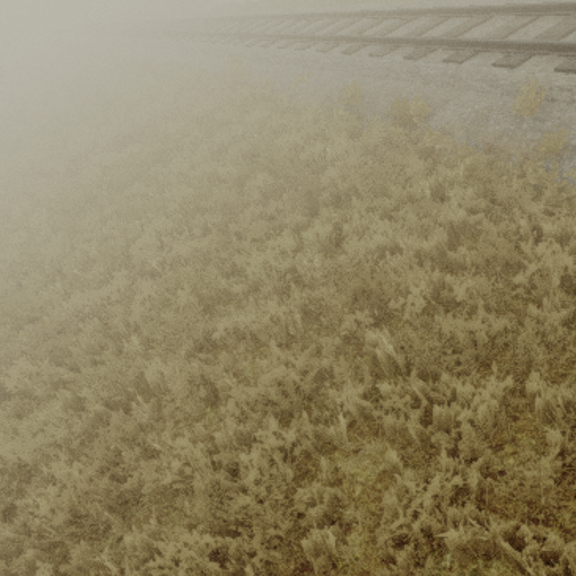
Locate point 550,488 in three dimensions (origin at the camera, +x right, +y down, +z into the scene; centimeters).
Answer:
(186, 142, 344)

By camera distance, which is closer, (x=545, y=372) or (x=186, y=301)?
(x=545, y=372)

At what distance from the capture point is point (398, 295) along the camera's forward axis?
5.57m

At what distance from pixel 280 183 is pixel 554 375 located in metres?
5.95

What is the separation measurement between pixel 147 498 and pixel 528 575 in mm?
3330

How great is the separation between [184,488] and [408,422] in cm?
223

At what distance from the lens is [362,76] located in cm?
1090

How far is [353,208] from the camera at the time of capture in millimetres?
7508

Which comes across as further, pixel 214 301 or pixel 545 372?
pixel 214 301

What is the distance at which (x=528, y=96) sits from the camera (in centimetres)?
682

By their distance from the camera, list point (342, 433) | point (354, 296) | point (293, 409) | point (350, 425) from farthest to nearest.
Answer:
1. point (354, 296)
2. point (293, 409)
3. point (350, 425)
4. point (342, 433)

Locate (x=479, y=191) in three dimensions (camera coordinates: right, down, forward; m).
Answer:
(2.46, -1.23, 6.32)

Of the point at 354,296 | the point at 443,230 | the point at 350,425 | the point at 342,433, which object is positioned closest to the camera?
the point at 342,433

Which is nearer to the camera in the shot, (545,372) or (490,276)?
(545,372)

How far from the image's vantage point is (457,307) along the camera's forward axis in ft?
17.9

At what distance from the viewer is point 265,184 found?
9.76 metres

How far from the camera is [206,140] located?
11379 mm

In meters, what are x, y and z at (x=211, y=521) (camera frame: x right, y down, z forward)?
(-0.63, 1.97, 4.25)

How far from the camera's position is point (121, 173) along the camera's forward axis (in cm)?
1164

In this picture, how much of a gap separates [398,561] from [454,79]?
798 centimetres

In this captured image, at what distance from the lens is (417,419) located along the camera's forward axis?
433 cm

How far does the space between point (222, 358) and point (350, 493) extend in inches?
96.6

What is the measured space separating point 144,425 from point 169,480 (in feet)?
4.02
